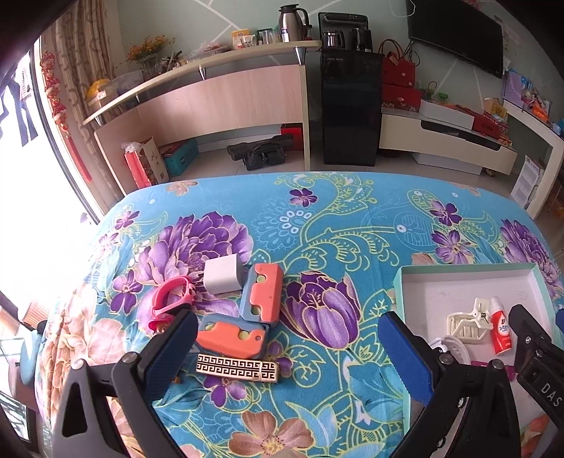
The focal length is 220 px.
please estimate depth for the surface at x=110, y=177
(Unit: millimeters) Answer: 1044
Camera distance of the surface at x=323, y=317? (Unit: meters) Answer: 0.218
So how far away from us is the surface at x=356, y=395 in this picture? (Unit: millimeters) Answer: 158
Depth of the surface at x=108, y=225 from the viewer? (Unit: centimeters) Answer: 36.6
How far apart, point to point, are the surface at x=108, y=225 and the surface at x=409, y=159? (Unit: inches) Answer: 65.3
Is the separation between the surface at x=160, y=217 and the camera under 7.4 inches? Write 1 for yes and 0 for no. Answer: 0
